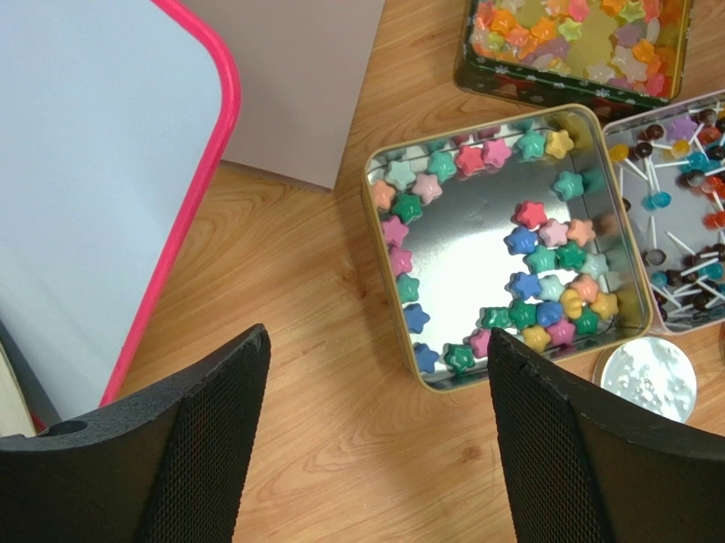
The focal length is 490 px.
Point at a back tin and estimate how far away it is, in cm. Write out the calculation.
Pixel: (548, 92)
Endpoints: (456, 61), (684, 61)
Apparent span = 684 − 456 = 228 px
Physical span ≈ 17.9 cm
Distance from the camera = focal length × physical span ÷ apparent span = 490 × 17.9 ÷ 228 = 38.5 cm
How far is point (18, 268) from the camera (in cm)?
27.9
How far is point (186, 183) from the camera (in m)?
0.207
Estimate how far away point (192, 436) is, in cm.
8.9
